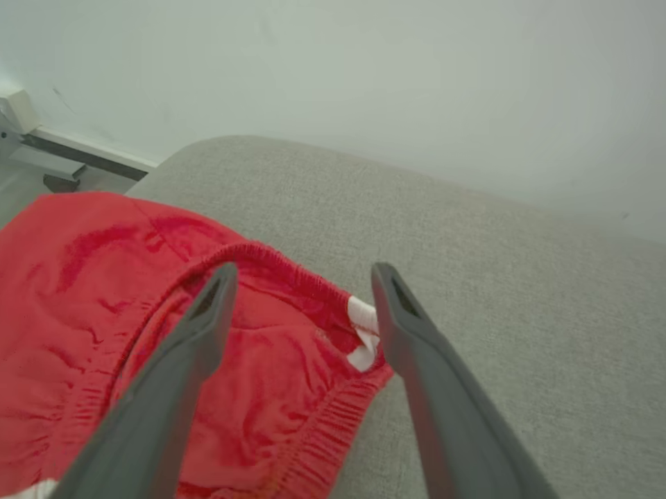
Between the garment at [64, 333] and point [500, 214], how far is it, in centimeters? approx. 26.3 centimeters
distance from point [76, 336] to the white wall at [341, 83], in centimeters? approx. 40.7 centimeters
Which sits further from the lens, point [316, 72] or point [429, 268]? point [316, 72]
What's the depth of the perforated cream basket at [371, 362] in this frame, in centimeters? not visible
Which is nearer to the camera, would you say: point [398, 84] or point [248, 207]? point [248, 207]
